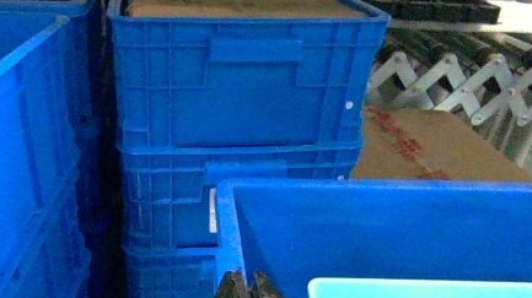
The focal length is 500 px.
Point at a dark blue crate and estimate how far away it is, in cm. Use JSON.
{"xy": [203, 82], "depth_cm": 56.9}
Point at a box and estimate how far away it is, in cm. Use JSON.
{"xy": [410, 144], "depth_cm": 94.4}
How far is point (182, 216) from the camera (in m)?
0.673
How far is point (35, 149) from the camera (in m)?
0.448
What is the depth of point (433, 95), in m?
1.110
